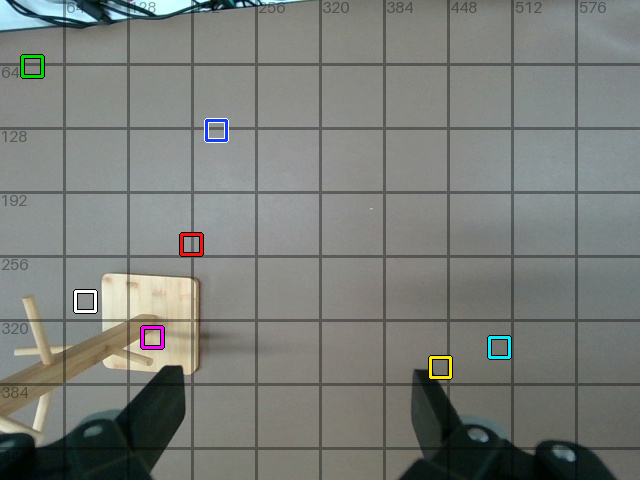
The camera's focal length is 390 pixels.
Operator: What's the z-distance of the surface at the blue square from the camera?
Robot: approx. 0.599 m
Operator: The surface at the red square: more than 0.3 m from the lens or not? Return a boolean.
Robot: true
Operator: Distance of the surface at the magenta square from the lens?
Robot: approx. 0.625 m
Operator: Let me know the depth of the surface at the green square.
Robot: approx. 0.615 m
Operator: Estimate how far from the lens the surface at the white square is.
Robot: approx. 0.639 m
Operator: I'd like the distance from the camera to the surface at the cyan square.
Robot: approx. 0.588 m
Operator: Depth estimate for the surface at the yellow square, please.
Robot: approx. 0.598 m
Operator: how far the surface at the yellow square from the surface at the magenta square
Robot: approx. 0.461 m
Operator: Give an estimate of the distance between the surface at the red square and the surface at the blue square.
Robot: approx. 0.183 m
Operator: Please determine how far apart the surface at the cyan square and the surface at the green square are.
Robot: approx. 0.857 m
